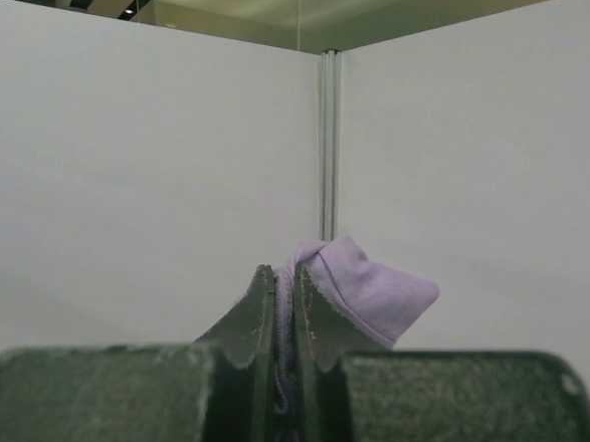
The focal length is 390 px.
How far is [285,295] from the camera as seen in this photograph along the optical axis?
117mm

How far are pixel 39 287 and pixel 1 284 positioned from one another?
43 millimetres

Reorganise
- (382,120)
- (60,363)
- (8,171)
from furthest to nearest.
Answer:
(382,120) > (8,171) > (60,363)

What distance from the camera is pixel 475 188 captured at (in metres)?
0.58

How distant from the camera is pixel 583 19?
0.46 m

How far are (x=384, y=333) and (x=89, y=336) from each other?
56.9cm

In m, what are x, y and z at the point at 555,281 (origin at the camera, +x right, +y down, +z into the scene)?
(0.348, 0.081, 0.519)

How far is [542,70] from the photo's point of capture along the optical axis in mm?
498

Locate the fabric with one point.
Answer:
(364, 288)

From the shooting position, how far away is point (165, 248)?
2.034 feet

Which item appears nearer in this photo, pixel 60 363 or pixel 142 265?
pixel 60 363

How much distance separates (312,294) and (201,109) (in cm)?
57.1

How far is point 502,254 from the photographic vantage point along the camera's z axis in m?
0.57

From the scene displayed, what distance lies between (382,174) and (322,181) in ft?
0.42

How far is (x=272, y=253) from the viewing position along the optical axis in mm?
744

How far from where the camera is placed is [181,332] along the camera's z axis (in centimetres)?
66.4

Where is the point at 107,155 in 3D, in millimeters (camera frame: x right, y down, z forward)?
(-270, -94, 553)

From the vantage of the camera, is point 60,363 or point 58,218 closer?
point 60,363
